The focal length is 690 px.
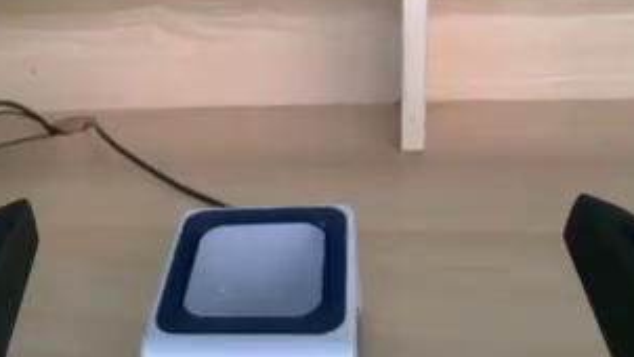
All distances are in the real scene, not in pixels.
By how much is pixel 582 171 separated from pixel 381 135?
16.2 cm

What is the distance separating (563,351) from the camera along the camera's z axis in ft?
1.166

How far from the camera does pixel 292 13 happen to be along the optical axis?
63.3 cm

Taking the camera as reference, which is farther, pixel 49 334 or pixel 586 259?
pixel 49 334

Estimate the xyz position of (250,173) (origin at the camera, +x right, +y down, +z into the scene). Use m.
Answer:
(-0.054, -0.003, 0.557)

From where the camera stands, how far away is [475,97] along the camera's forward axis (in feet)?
2.144

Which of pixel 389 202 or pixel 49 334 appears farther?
pixel 389 202

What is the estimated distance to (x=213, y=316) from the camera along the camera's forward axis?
30.3 cm

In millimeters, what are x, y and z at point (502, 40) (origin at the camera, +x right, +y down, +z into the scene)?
(157, -115, 622)

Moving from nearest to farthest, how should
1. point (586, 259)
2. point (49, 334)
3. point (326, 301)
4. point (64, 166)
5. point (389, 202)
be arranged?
point (586, 259), point (326, 301), point (49, 334), point (389, 202), point (64, 166)

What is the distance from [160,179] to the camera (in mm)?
560

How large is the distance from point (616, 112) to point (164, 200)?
383mm

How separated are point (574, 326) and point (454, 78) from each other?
1.050ft

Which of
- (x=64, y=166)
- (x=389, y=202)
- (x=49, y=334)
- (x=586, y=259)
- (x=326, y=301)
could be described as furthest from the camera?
(x=64, y=166)

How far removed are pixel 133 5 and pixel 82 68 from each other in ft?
0.288

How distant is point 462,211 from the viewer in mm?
486

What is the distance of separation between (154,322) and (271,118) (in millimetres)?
373

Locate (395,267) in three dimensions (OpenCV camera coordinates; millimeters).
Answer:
(48, 56, 431)

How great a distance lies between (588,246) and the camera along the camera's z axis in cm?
11.5

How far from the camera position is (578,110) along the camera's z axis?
618mm

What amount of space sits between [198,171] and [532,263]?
27.3 centimetres

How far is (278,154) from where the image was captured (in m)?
0.585

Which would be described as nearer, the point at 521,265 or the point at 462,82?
the point at 521,265
